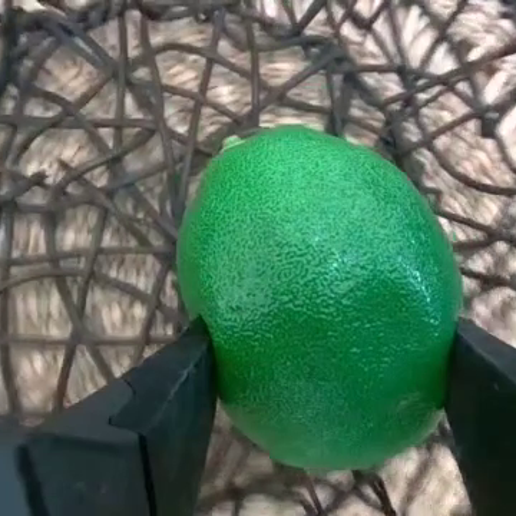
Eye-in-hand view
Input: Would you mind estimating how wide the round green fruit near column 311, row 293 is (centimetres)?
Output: about 5.6cm
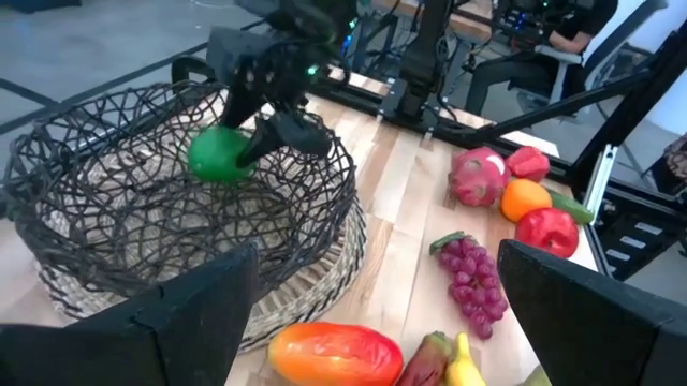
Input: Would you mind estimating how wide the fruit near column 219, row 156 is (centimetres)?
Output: about 5.7cm
